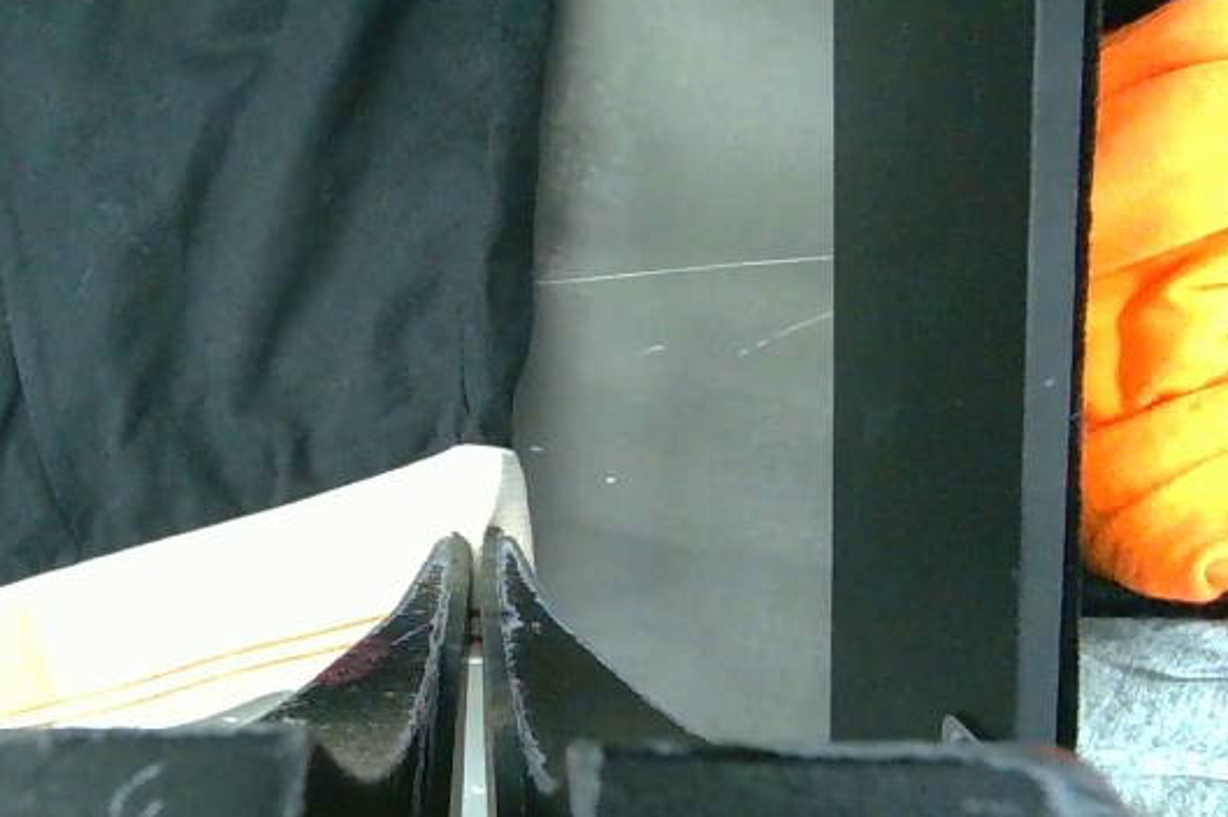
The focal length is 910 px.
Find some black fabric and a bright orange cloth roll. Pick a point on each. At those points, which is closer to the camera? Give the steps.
Black fabric: pixel (147, 170), depth ≈ 18.1 cm
Bright orange cloth roll: pixel (1164, 326), depth ≈ 13.0 cm
Comparison: 13.0 < 18.1
Answer: bright orange cloth roll
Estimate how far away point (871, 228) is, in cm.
15.8
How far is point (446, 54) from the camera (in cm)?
17.6
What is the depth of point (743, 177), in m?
0.178
